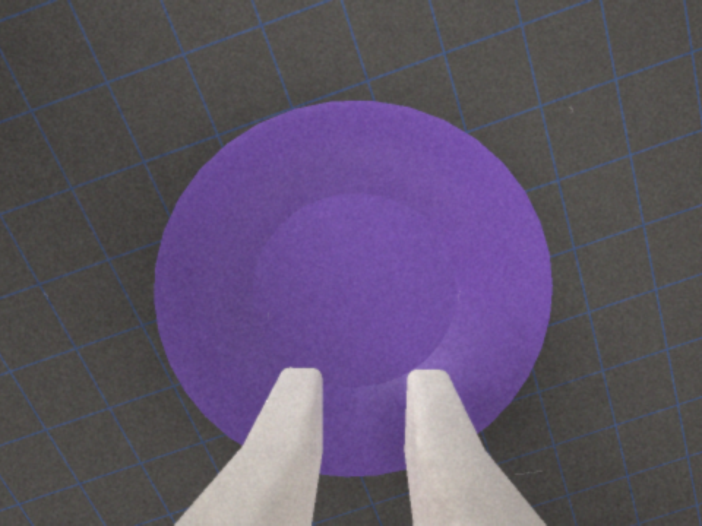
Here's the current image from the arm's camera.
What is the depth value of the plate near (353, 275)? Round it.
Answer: About 0.18 metres
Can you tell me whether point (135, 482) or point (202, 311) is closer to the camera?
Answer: Point (202, 311)
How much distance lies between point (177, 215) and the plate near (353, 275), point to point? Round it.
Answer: About 0.07 metres
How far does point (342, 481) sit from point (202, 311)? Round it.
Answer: About 0.10 metres
